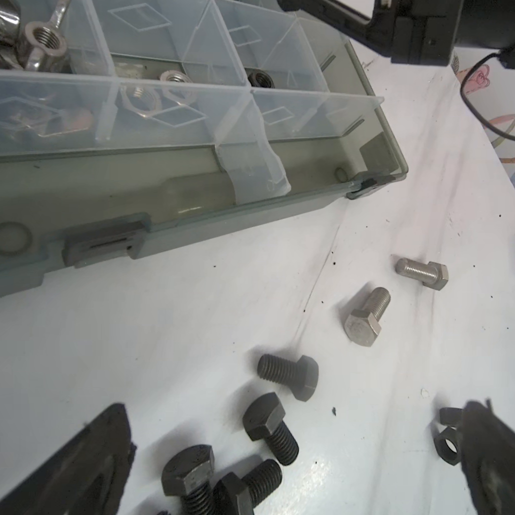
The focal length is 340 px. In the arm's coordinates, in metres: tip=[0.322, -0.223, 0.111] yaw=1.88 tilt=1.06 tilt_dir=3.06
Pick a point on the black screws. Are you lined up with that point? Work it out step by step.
Black screws: at (188, 480)
Spot straight below the gripper: (177, 422)
Offset right in the image ≈ 0.001 m
Offset up in the image ≈ -0.021 m
Image right, in the arm's axes = (cos(yaw), sin(yaw)) = (cos(1.88), sin(1.88)) = (-0.304, 0.953)
Image up, in the arm's axes = (-sin(yaw), cos(yaw)) = (-0.953, -0.304)
Move = offset right * image right + offset up * image up = 0.001 * (-0.304, 0.953) + (-0.021) * (-0.953, -0.304) = (0.020, 0.007) m
Goal = tip + move = (0.322, -0.223) + (0.020, 0.007) = (0.342, -0.216) m
Distance to move = sqrt(0.020^2 + 0.007^2) = 0.021 m
Lined up (within 0.02 m)? 0.021 >= 0.02, so no
